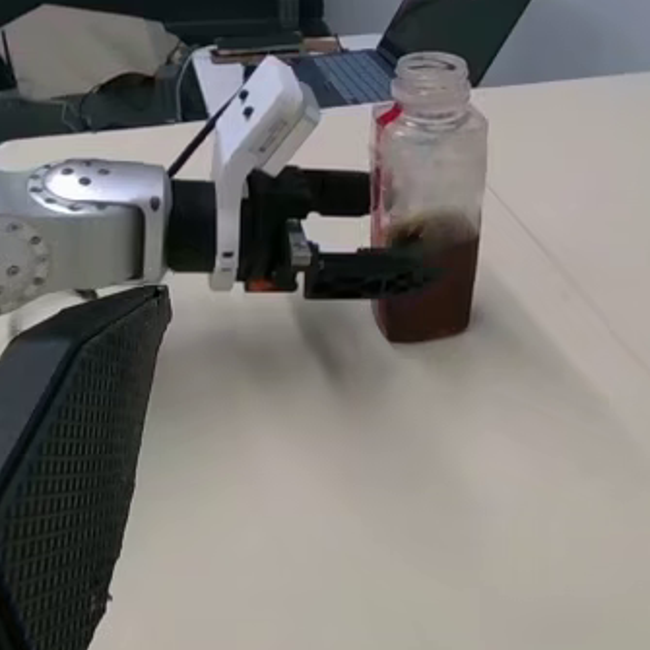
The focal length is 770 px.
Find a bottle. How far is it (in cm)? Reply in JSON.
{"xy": [427, 148], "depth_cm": 39.0}
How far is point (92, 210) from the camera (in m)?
0.345
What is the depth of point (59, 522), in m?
0.067
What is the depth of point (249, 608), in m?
0.306
